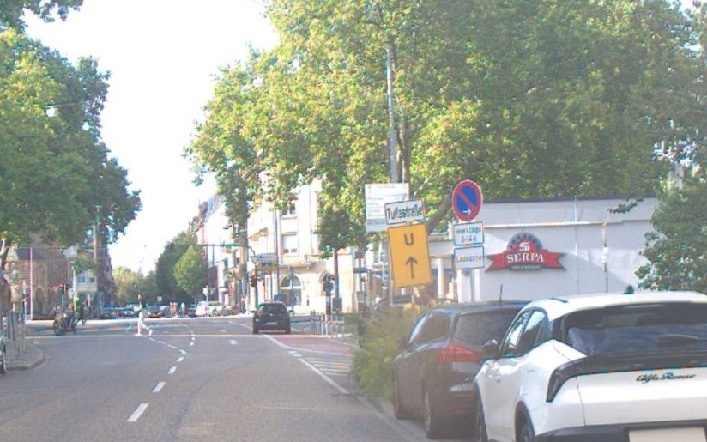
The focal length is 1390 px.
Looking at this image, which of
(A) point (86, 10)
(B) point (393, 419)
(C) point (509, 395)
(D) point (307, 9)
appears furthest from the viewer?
(D) point (307, 9)

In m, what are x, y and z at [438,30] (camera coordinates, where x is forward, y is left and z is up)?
(54.50, -3.29, 7.02)

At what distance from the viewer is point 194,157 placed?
66.8m

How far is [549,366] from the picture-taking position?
978cm

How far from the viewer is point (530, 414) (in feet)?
32.8

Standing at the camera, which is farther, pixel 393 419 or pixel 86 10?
pixel 86 10

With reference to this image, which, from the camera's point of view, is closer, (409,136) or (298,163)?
(298,163)

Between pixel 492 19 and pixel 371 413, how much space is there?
35.2 m

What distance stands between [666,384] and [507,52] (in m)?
51.2

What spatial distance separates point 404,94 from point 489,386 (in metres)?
42.0

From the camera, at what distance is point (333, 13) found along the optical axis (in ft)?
180

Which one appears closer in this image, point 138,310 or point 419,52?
point 419,52

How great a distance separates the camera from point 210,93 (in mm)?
62100

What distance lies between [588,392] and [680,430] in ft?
2.13

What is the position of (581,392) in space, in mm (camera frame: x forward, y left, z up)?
(9443, -1541, -1108)

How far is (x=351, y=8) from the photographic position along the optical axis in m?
53.4

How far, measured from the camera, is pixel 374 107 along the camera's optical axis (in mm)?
54314

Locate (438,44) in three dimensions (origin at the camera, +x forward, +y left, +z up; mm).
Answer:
(55744, -3310, 6675)

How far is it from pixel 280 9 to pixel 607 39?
43.7 ft

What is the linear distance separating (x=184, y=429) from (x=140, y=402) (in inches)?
197

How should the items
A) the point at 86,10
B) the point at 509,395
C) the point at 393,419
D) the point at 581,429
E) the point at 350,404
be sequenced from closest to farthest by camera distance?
1. the point at 581,429
2. the point at 509,395
3. the point at 393,419
4. the point at 350,404
5. the point at 86,10

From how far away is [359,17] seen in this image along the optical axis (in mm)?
56056

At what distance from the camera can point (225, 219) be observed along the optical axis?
6844cm
